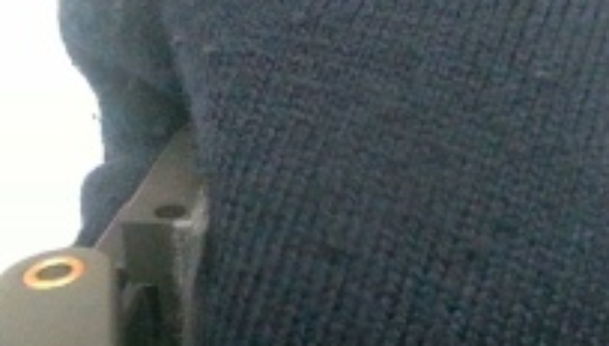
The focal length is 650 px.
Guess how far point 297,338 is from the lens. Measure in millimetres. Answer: Roughly 75 mm.
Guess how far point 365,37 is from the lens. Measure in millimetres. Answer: Roughly 86 mm.
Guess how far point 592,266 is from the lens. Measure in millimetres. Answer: Roughly 76 mm.
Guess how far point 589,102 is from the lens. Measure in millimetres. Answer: Roughly 83 mm.
